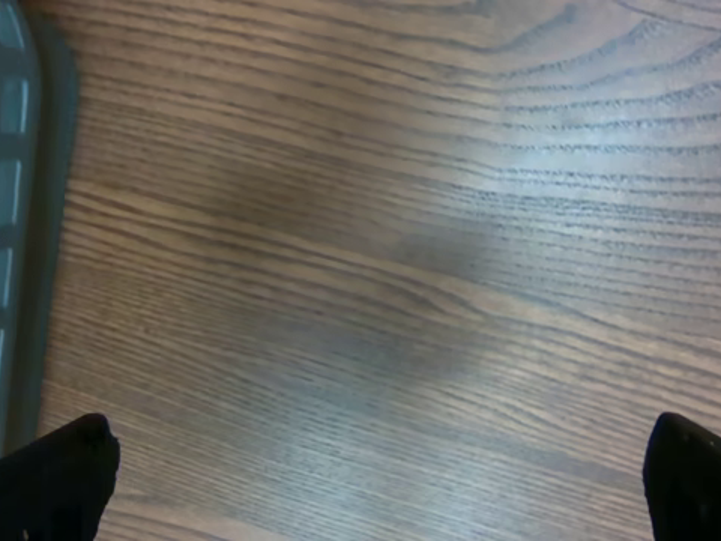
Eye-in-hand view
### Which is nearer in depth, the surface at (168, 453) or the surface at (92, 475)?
surface at (92, 475)

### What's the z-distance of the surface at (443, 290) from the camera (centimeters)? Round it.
23

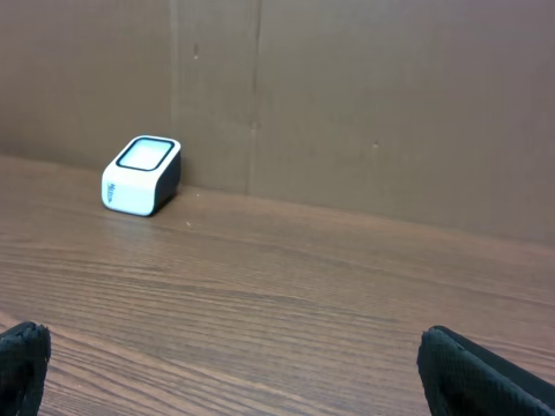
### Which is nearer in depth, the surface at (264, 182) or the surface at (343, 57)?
surface at (343, 57)

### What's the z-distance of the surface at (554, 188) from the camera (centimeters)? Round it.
55

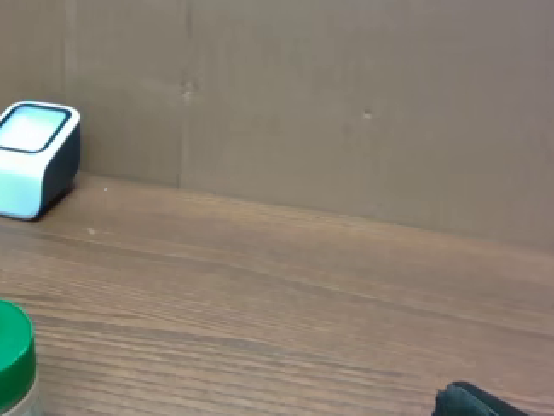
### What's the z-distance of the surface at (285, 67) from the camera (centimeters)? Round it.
58

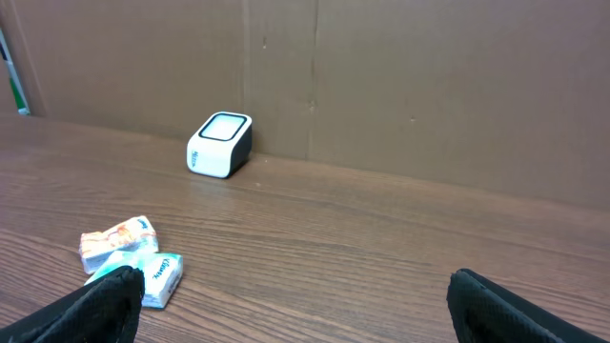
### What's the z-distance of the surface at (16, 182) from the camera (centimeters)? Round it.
50

